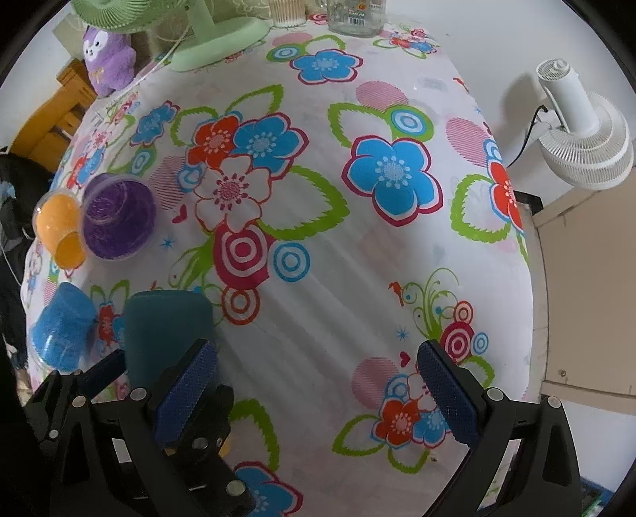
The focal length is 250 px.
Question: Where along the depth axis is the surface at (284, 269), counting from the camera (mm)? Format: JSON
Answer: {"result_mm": 165}

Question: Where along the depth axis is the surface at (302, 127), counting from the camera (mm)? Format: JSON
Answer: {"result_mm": 189}

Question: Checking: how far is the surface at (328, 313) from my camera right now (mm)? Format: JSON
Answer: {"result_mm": 158}

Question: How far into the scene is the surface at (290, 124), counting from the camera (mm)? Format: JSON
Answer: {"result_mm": 190}

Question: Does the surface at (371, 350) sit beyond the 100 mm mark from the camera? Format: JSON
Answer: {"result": true}

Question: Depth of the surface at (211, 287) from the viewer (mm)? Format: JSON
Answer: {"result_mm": 167}

